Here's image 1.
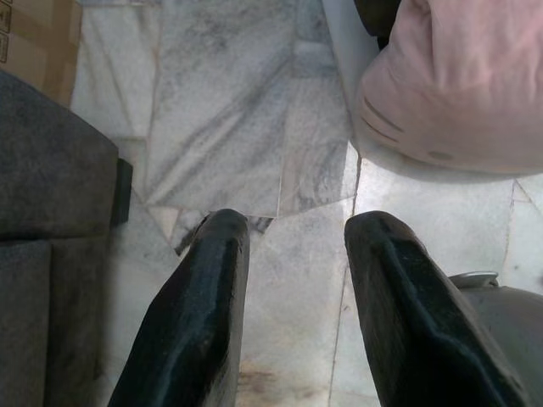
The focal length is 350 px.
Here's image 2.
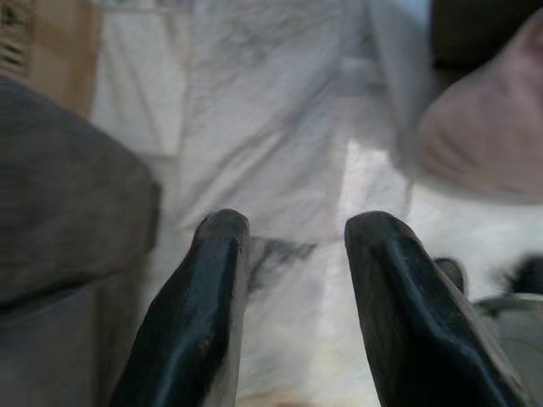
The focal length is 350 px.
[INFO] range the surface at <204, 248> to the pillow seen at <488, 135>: 39.8 cm.
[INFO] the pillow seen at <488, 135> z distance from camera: 37.2 cm.
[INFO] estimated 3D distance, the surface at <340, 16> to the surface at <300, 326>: 56.5 cm.
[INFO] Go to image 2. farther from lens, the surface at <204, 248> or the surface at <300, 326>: The surface at <300, 326>.
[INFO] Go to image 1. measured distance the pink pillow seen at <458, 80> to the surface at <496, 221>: 36.2 cm.
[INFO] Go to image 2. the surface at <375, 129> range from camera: 60.6 cm.
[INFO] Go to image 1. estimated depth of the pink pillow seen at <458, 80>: 32.0 cm.
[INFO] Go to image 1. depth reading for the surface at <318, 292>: 63.4 cm.
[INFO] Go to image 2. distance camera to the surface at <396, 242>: 7.6 cm.
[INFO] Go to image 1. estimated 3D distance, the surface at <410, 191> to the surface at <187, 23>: 54.8 cm.
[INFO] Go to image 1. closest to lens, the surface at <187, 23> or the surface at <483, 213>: The surface at <483, 213>.
